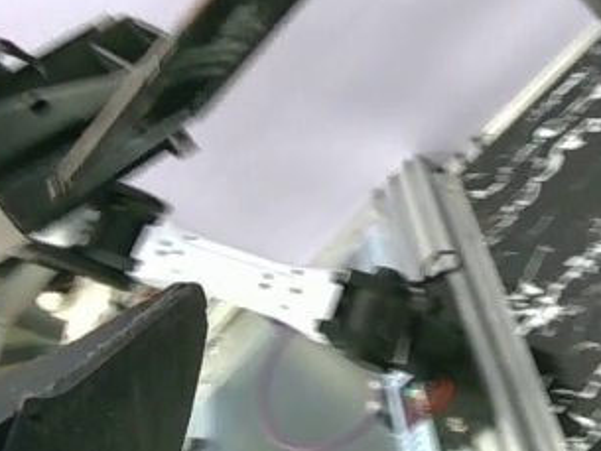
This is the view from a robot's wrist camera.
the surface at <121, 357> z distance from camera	111 mm
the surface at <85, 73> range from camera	376 mm
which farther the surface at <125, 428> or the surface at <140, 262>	The surface at <140, 262>
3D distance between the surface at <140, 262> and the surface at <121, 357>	632 mm
